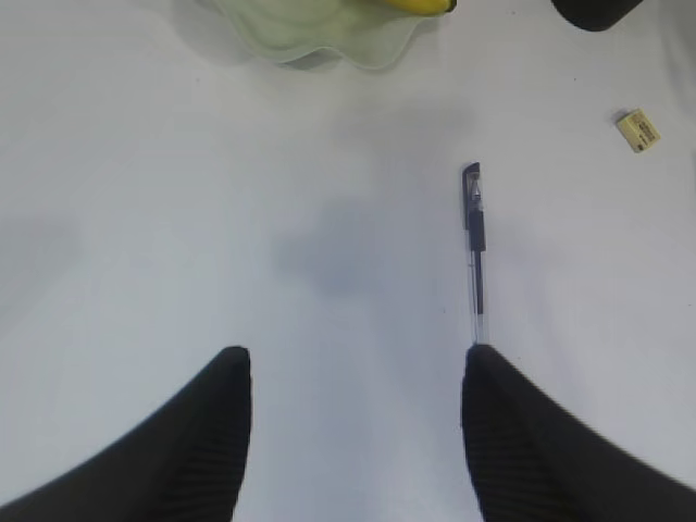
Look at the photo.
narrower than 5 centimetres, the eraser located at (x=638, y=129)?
Yes.
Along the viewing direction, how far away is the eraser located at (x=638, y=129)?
45.2 centimetres.
